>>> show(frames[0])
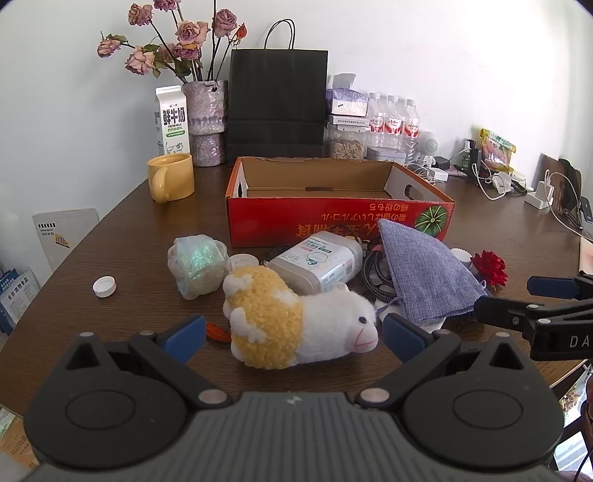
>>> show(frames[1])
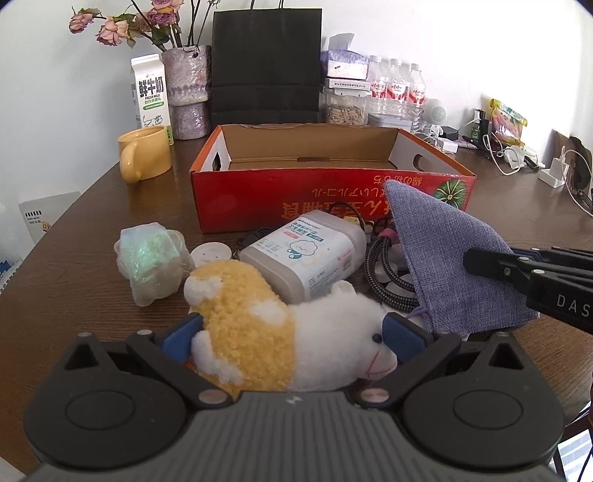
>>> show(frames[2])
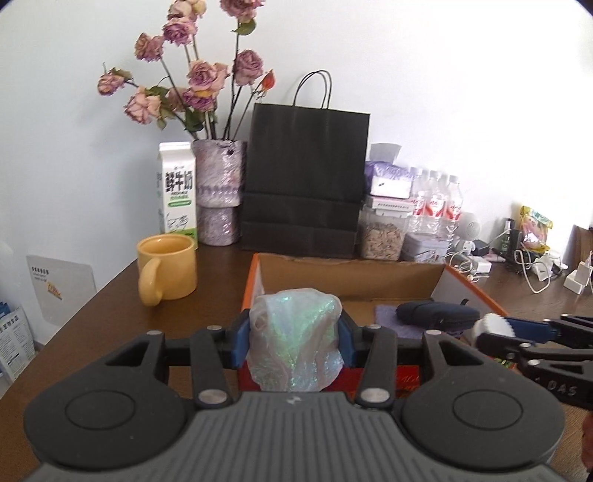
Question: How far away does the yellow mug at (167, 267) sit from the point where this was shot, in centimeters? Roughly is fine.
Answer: 37

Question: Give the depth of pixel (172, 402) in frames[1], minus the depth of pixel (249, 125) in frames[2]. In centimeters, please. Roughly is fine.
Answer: -56

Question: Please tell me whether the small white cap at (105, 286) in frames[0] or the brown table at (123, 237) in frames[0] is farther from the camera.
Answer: brown table

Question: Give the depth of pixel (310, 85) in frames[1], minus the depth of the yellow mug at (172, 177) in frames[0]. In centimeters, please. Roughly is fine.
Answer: 9

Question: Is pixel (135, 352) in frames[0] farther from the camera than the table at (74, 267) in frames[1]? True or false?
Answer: False.

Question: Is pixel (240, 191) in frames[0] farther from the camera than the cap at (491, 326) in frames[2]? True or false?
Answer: True.

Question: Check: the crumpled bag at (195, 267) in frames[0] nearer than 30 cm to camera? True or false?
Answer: True.

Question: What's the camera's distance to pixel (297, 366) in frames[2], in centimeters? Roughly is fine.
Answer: 12

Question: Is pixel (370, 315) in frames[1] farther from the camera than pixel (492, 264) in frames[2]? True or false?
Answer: False.

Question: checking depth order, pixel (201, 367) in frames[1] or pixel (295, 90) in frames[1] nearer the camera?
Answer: pixel (201, 367) in frames[1]

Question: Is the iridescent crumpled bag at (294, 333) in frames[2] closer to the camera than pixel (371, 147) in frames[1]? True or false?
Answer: True.

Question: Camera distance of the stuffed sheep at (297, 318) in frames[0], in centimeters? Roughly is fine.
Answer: 19

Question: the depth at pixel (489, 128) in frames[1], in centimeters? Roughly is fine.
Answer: 67

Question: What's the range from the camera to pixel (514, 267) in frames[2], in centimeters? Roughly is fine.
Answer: 65

